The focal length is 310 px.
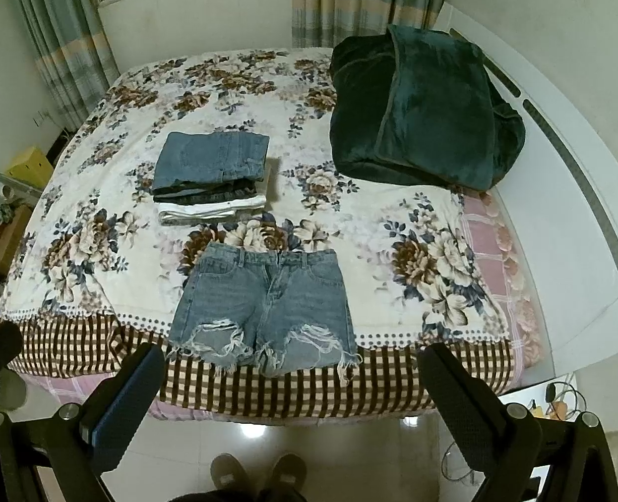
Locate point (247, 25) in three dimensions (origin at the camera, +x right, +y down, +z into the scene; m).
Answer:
(-0.368, -1.438, 1.514)

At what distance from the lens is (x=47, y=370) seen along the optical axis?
608mm

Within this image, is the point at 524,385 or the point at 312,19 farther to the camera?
the point at 312,19

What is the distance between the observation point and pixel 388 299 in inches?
30.89

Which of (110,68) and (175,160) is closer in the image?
(175,160)

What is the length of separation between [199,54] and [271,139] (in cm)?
121.9

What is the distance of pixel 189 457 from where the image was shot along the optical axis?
3.040 ft

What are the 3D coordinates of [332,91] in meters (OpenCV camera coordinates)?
(0.114, -0.725, 1.249)

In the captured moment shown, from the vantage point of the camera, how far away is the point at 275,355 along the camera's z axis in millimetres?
678

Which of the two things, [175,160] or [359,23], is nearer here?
[175,160]

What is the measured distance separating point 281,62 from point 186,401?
1580mm

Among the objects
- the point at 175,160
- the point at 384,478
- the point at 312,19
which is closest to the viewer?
the point at 175,160

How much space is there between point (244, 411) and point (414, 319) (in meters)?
0.488

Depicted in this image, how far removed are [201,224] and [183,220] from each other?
0.184ft

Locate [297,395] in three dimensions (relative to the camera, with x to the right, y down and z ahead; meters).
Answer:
(-0.023, 0.337, 0.658)

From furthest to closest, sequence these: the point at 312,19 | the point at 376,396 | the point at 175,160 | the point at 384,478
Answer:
1. the point at 312,19
2. the point at 384,478
3. the point at 175,160
4. the point at 376,396

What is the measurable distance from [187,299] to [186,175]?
327 mm

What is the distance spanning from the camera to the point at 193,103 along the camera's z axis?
1.207m

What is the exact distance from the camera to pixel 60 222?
86.5cm

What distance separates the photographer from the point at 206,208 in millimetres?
828

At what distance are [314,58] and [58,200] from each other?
1.445m

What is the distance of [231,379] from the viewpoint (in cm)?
65.8

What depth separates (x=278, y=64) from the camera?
54.34 inches
